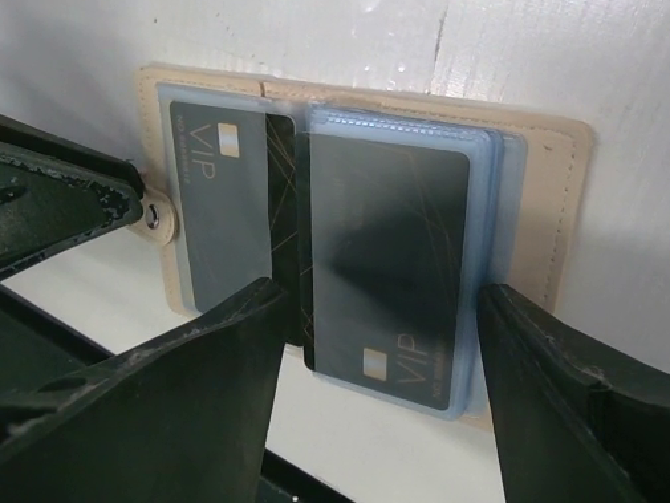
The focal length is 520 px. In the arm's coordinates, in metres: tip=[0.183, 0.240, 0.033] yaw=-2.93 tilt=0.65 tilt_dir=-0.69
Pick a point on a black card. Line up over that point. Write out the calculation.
Black card: pixel (388, 202)
Where the gripper would land: (394, 277)
Offset right in the picture ≈ -0.002 m
Offset up in the picture ≈ 0.023 m
Picture right, in the arm's axes = (cos(yaw), sin(yaw)) = (cos(-2.93), sin(-2.93)) = (-0.978, -0.210)
Picture up, in the arm's axes = (-sin(yaw), cos(yaw)) = (0.210, -0.978)
Move = offset right × picture right + offset up × picture up = -0.002 × (-0.978, -0.210) + 0.023 × (0.210, -0.978) = (0.007, -0.022) m
Goal = tip + move = (0.183, 0.240) + (0.007, -0.022) = (0.190, 0.218) m
Distance to move = √(0.007² + (-0.022)²) = 0.023 m
Already lined up (within 0.02 m)? 0.023 ≥ 0.02, so no
